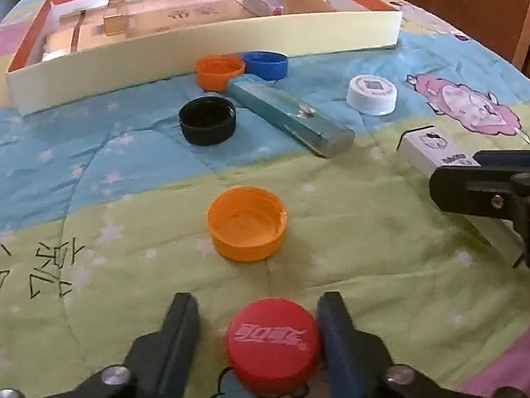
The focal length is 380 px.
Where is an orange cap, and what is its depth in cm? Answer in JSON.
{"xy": [219, 71], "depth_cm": 23.0}
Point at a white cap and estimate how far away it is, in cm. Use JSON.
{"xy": [371, 93], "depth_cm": 20.7}
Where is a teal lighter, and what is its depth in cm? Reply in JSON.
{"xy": [291, 115], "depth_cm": 19.2}
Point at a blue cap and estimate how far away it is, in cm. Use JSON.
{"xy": [267, 63], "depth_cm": 22.6}
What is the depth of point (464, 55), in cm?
29.7
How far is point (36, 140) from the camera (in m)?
0.195
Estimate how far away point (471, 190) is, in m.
0.122
